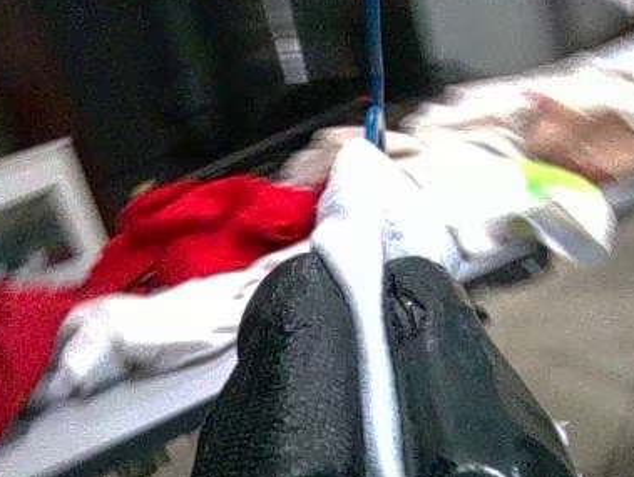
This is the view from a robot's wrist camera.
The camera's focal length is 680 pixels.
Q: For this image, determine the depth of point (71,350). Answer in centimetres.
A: Estimated at 50.7 centimetres.
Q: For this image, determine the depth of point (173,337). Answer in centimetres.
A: Estimated at 51.1 centimetres.
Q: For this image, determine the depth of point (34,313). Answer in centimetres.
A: Estimated at 55.1 centimetres.
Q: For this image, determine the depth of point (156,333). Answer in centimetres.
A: Estimated at 50.9 centimetres.
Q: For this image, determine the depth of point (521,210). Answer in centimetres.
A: Estimated at 53.2 centimetres.
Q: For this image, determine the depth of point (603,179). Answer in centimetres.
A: Estimated at 58.7 centimetres.
